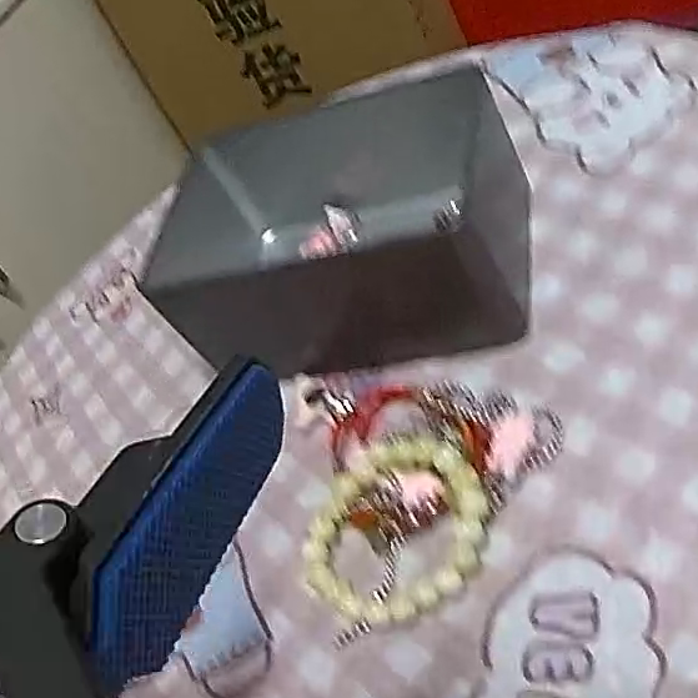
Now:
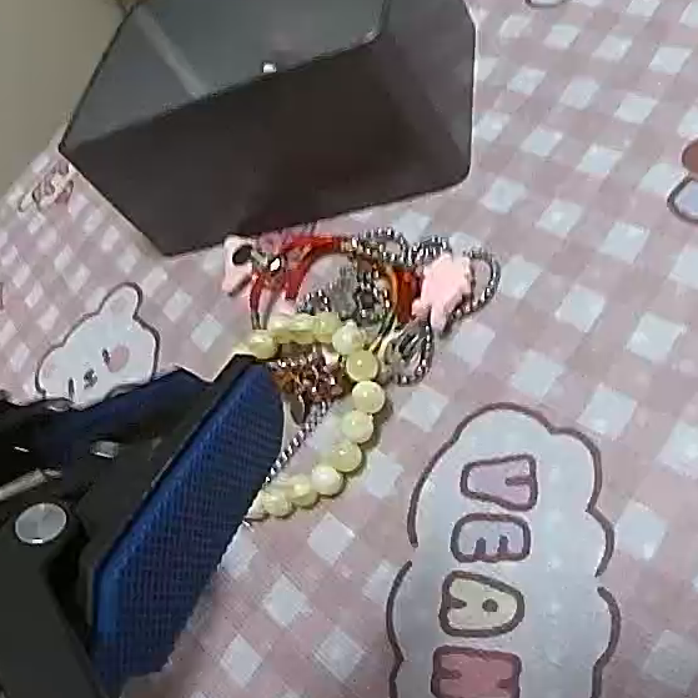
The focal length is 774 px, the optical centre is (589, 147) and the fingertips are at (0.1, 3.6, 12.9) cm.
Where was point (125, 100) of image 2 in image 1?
[202, 245]
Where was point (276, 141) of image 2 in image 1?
[353, 299]
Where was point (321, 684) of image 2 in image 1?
out of view
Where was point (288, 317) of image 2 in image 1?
[365, 458]
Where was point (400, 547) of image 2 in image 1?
[474, 668]
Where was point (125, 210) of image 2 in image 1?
[190, 337]
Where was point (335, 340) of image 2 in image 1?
[411, 484]
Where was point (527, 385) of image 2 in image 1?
[588, 531]
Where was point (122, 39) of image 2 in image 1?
[193, 180]
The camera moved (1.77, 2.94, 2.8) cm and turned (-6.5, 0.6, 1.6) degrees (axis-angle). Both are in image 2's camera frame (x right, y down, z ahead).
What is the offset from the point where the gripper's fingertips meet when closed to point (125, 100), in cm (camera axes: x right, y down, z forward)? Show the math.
Same point in image 1: (202, 245)
Lens distortion: too large to triangulate
Depth ≈ 28.0 cm
Right of the camera ≈ -19.3 cm
Down from the camera ≈ -2.0 cm
From the fingertips = (right, down, depth) - fingertips = (-19.3, -2.0, 28.0) - (0.1, 3.6, 12.9) = (-19.4, -5.6, 15.1) cm
Is that point where the fingertips would close? no
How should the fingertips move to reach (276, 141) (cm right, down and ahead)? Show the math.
Same point in image 1: (353, 299)
Lens distortion: too large to triangulate
Depth ≈ 24.1 cm
Right of the camera ≈ -10.3 cm
Down from the camera ≈ -0.2 cm
From the fingertips = (right, down, depth) - fingertips = (-10.3, -0.2, 24.1) - (0.1, 3.6, 12.9) = (-10.4, -3.8, 11.2) cm
Is that point where the fingertips would close? no
